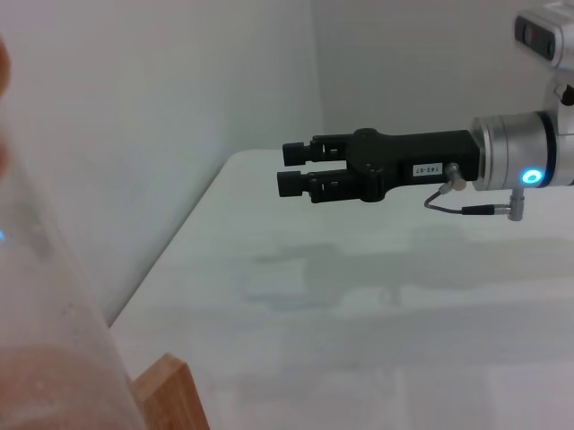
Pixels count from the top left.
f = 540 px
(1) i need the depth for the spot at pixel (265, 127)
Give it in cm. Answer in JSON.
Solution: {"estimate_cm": 83.0}
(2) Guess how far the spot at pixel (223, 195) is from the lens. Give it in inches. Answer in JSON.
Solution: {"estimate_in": 25.7}
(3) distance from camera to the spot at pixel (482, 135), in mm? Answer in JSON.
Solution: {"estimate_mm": 366}
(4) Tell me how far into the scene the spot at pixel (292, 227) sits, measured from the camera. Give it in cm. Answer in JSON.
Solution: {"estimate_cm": 57.5}
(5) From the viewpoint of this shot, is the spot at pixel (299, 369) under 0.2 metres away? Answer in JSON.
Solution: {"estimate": false}
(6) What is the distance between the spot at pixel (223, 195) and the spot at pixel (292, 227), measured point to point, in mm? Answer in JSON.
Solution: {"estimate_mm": 117}
